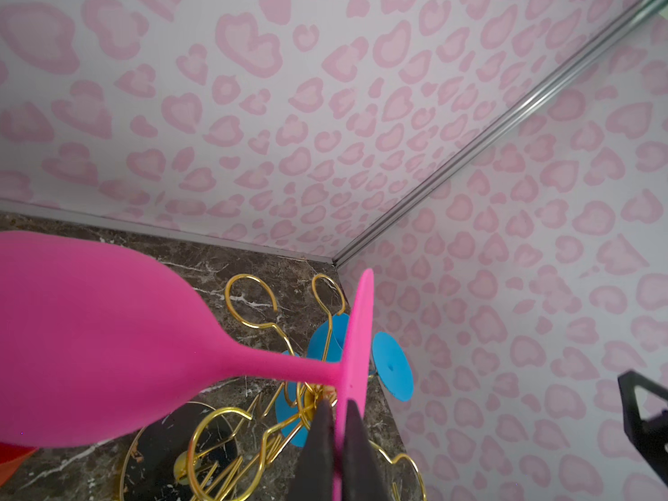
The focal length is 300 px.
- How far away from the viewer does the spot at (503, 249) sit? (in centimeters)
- About 76.3 centimetres.
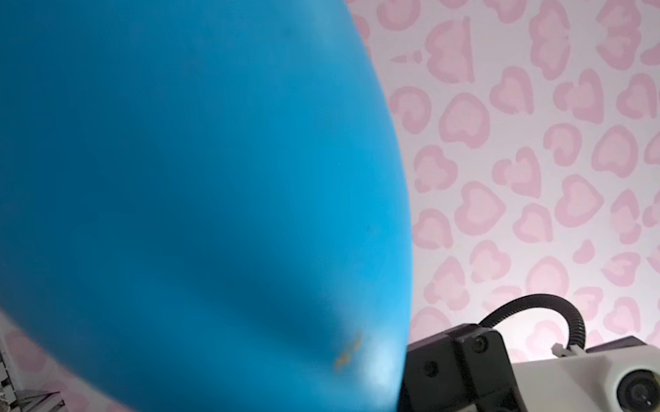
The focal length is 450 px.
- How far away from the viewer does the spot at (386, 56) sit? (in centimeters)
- About 61.5 centimetres.
